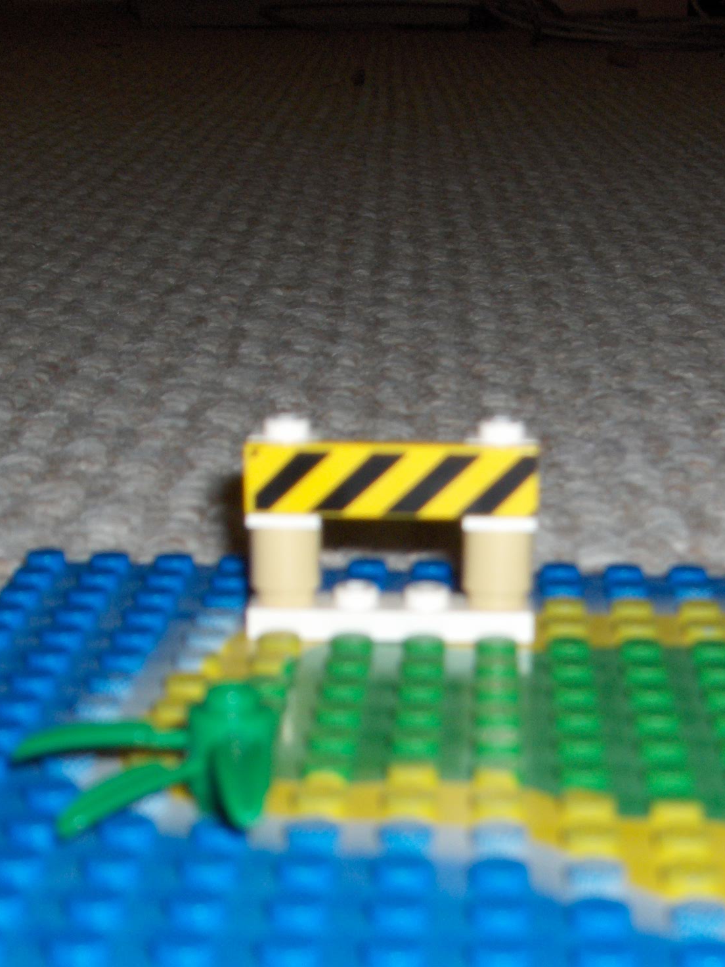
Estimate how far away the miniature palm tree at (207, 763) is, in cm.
18.2
